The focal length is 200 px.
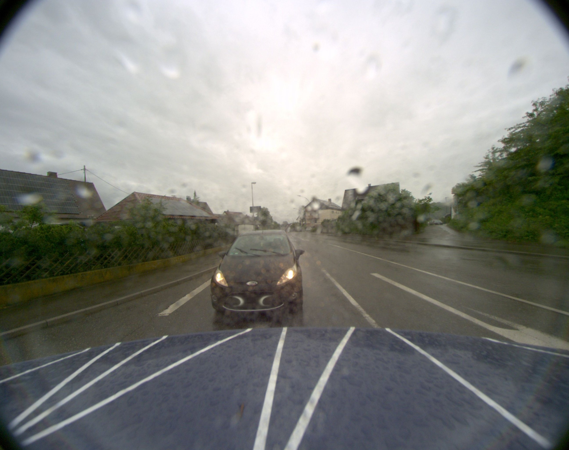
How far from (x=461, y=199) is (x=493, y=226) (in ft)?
47.4

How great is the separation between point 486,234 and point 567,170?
16.4 ft

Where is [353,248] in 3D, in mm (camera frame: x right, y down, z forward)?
(4575, 1460, 13568)

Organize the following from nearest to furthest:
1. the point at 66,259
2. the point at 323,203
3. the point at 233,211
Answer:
1. the point at 66,259
2. the point at 323,203
3. the point at 233,211

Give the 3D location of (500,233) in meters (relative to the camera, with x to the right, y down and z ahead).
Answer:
(13.29, 0.40, 12.38)

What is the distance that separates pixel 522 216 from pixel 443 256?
298 inches

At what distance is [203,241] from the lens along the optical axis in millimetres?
11223

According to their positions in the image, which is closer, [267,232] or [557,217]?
[557,217]

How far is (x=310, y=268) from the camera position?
768 cm

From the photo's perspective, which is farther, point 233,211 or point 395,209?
point 233,211

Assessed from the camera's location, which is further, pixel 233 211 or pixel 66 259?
pixel 233 211

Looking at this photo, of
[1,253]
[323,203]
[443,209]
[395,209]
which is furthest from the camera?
[323,203]

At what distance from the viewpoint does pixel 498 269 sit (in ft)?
22.1

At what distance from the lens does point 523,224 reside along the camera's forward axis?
11.4 metres

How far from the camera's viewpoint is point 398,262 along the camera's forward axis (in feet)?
27.7

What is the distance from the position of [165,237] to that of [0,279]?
4.06 m

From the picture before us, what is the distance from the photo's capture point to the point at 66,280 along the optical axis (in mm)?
5302

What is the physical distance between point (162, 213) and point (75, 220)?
18.3 meters

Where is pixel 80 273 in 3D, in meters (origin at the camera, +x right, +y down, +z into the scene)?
(-5.97, 1.36, 5.81)

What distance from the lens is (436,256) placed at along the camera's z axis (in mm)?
9783

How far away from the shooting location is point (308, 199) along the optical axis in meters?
53.3

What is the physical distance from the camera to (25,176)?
20541 millimetres

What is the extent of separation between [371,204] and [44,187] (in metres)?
35.1
